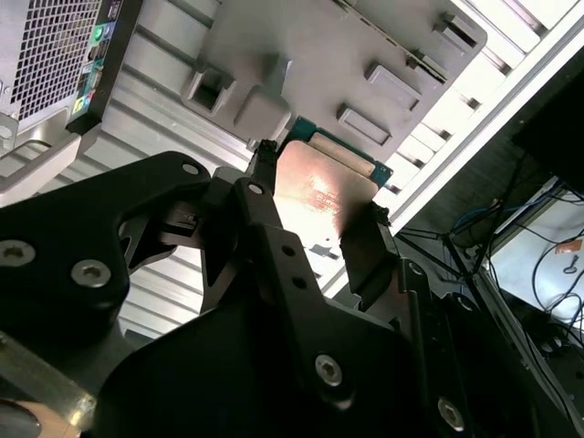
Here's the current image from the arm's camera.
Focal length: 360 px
In this picture, how far from the camera is the spot at x=455, y=88?
Options: 35 cm | 70 cm
35 cm

Between the spot at x=334, y=227 and the spot at x=167, y=70, which is nearer the lens?
Options: the spot at x=167, y=70 | the spot at x=334, y=227
the spot at x=334, y=227

From this vantage point, how far off is the spot at x=530, y=129?
Options: 322 cm | 118 cm | 195 cm
118 cm

Measured from the camera, is the spot at x=192, y=192 farther than the spot at x=227, y=134?
Options: No | Yes
No

From the camera's point of view, is the spot at x=224, y=180 more than 20 cm away?
Options: Yes | No
No

